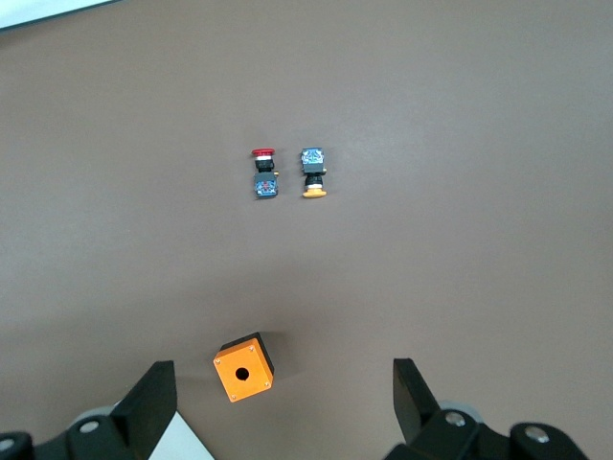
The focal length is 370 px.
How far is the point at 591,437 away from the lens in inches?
26.25

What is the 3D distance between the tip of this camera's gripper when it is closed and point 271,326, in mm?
503

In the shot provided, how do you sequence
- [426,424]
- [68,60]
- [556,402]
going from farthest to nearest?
[556,402], [68,60], [426,424]

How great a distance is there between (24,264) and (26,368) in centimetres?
18.8

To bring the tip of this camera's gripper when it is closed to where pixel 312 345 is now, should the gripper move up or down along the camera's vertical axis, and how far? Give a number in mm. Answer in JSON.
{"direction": "down", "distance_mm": 142}

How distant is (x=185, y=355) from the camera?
65.7 cm

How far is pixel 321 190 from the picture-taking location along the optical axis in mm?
610

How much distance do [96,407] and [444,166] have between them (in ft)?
2.47

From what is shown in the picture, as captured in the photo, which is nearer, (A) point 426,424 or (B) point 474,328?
(A) point 426,424

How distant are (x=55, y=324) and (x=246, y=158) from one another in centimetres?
45.2

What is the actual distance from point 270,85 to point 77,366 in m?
0.60

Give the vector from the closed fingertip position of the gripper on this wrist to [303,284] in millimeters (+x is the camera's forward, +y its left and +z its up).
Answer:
(483, -1, -32)

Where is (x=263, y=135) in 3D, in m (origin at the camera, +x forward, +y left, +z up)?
(0.626, 0.076, 0.162)

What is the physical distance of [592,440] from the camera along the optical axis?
667 millimetres

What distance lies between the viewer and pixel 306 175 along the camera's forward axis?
2.073 ft

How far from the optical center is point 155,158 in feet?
2.07

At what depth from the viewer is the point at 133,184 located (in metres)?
0.63

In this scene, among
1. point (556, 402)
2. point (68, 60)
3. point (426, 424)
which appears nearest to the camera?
point (426, 424)

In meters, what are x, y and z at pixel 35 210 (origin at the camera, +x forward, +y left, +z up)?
(0.637, 0.474, 0.037)

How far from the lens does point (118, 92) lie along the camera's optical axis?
0.62m

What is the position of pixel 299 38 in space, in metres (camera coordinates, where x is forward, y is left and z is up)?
(0.612, 0.016, 0.320)

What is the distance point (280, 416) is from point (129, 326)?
313 mm

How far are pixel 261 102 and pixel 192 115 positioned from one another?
0.12 m

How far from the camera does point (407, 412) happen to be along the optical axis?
0.13m

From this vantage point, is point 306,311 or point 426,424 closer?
point 426,424

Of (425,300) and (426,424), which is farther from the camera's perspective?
(425,300)

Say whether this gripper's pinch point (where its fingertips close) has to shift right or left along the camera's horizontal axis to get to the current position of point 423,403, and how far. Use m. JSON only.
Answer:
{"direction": "right", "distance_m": 0.047}
